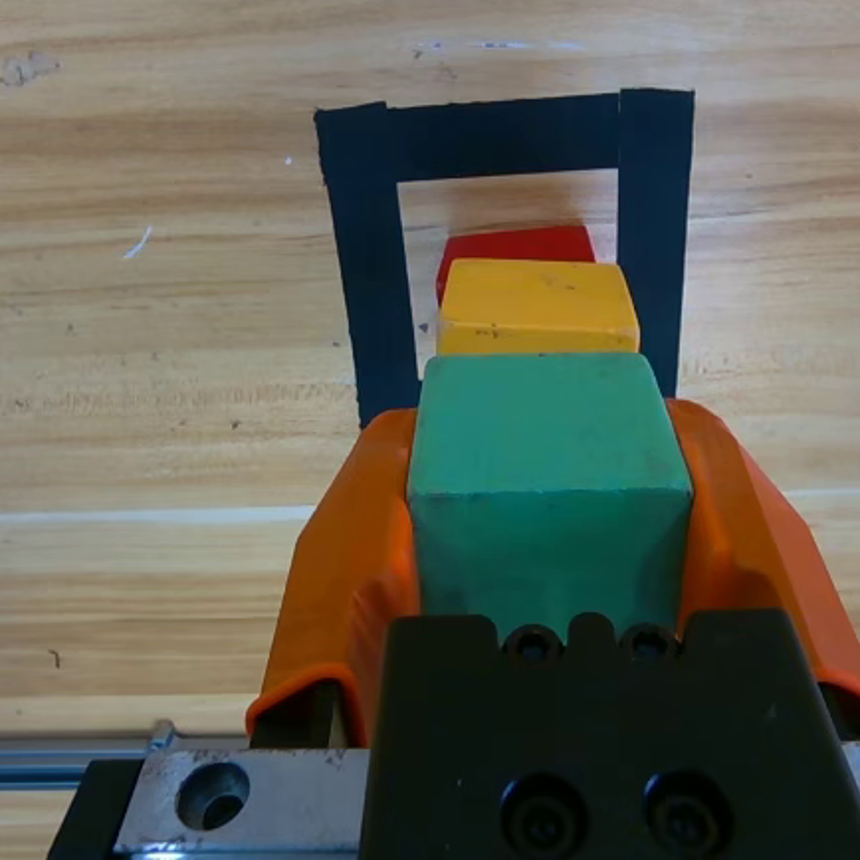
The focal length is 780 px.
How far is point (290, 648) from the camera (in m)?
0.090
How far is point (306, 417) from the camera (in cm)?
25.5
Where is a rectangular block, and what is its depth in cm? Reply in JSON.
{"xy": [551, 492], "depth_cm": 11.0}
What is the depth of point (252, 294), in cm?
23.6
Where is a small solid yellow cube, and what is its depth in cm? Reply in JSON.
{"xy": [506, 306], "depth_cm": 16.1}
